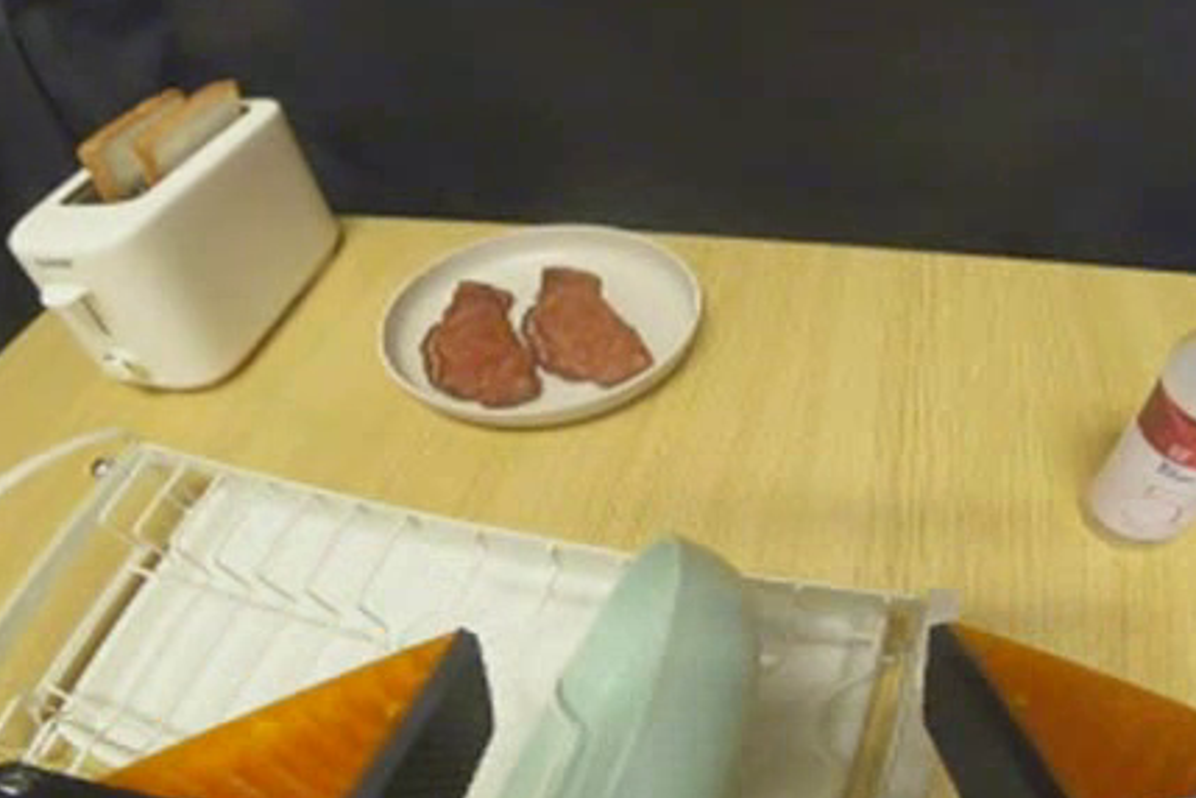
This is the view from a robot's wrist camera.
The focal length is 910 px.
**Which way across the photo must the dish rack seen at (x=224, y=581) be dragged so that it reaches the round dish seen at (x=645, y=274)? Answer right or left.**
right

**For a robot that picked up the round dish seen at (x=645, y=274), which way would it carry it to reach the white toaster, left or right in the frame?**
left

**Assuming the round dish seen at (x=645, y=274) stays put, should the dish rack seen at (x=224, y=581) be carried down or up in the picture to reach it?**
up

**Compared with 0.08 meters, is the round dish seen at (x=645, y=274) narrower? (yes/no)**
no

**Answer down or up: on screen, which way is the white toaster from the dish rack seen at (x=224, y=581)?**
up

